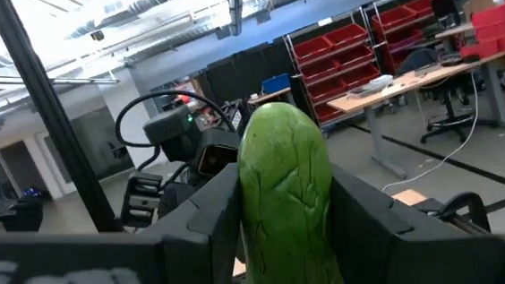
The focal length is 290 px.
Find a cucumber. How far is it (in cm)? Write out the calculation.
Location: (284, 167)
Edge pixels: (243, 199), (329, 190)
Apparent span = sqrt((329 - 243)^2 + (199 - 190)^2) = 86 px
Physical span ≈ 2.5 cm
Distance = focal length * physical span / apparent span = 290 * 2.5 / 86 = 8.4 cm
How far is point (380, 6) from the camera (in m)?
4.520
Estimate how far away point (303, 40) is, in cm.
446.9
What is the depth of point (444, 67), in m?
2.551
